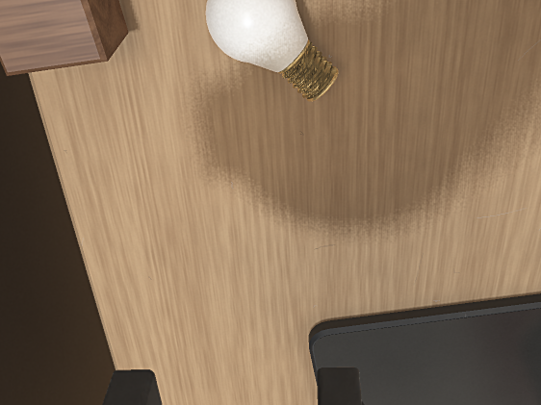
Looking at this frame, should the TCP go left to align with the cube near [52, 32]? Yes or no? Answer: yes
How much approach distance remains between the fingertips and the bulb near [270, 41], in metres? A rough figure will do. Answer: Looks like 0.09 metres.
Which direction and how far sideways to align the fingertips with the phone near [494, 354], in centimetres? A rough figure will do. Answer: Maybe 10 centimetres right.
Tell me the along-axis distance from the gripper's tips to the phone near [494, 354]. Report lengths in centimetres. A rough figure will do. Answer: Approx. 11 centimetres.
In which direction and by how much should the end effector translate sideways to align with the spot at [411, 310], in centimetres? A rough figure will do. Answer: I'd say 6 centimetres right.
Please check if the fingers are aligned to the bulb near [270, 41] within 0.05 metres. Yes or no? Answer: yes
